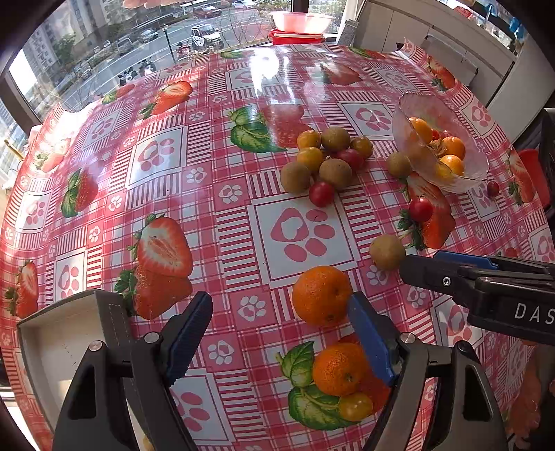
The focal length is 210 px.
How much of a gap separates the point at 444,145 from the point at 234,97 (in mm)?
254

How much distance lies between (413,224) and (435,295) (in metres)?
0.067

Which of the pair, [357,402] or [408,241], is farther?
[408,241]

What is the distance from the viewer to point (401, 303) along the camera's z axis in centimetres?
14.3

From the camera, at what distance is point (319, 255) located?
0.157 metres

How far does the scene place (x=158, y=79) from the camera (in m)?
0.255

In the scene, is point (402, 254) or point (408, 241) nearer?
point (402, 254)

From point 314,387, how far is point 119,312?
0.156 meters

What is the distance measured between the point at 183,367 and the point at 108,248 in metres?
0.158

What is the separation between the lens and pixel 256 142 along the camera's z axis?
0.633 feet

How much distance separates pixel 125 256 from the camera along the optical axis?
154 millimetres

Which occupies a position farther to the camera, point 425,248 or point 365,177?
point 365,177

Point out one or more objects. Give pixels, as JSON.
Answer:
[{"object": "grey tray", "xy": [70, 333]}]

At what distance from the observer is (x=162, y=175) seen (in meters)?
0.180

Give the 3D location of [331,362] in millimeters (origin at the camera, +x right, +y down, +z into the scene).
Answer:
(31, 74, 108)

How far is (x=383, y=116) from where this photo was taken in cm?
21.6

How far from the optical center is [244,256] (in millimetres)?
156

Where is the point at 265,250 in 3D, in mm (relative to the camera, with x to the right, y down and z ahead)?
(-10, 10, 158)
